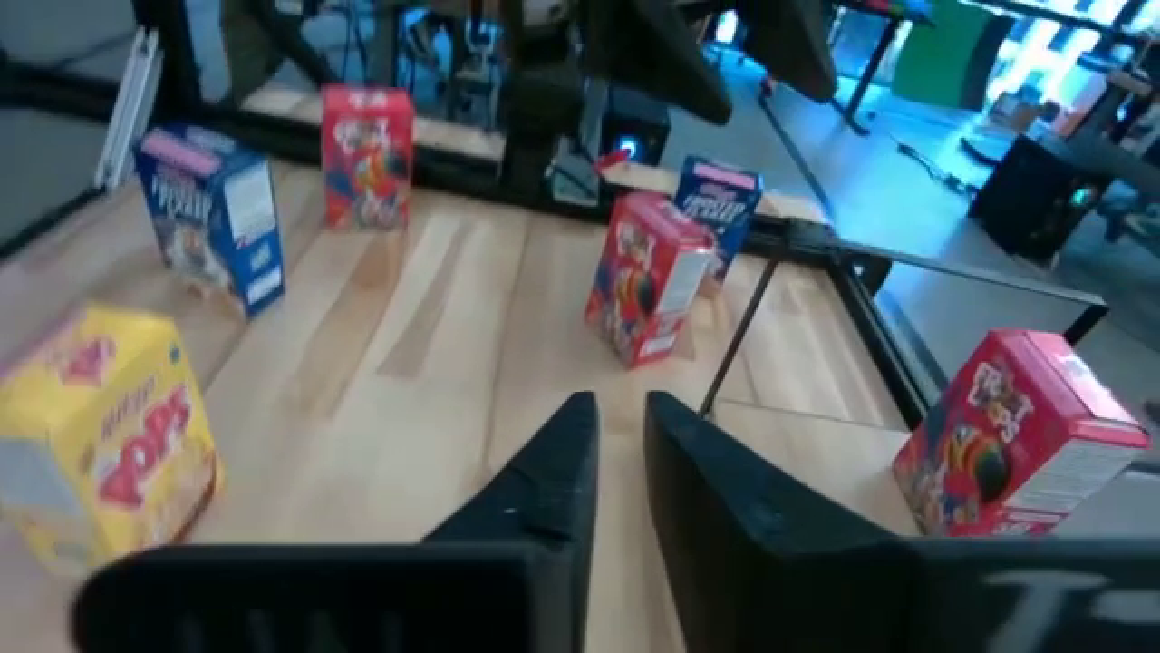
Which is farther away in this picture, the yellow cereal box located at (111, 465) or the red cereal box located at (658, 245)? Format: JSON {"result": "red cereal box"}
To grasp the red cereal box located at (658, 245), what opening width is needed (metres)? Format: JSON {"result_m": 0.082}
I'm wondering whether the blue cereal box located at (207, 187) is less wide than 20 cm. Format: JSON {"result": true}
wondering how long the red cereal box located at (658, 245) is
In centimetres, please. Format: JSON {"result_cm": 12.4}
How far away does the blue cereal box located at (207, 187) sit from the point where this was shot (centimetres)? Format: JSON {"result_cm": 37.2}
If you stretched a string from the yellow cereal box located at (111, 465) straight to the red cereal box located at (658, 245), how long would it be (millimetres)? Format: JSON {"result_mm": 335}
